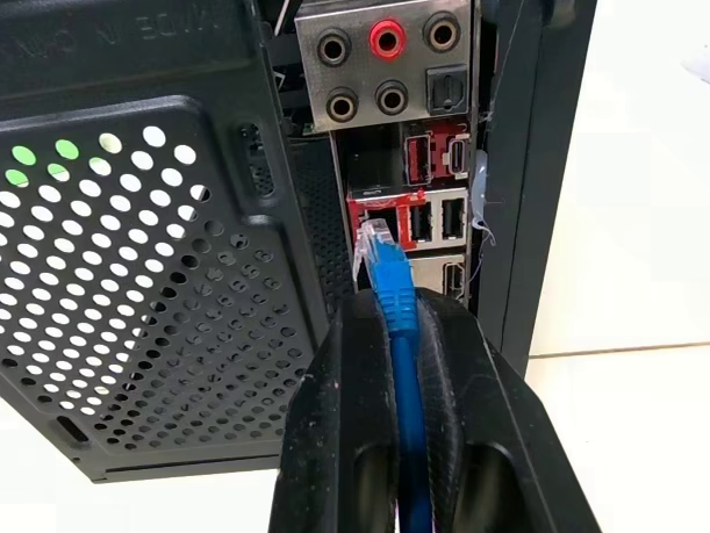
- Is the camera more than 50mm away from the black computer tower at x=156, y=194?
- yes
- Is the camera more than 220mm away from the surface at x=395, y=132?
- no
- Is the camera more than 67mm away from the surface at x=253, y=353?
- yes
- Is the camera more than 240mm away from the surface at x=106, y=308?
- no
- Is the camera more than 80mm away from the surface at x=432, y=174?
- yes
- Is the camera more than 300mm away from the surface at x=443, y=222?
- no
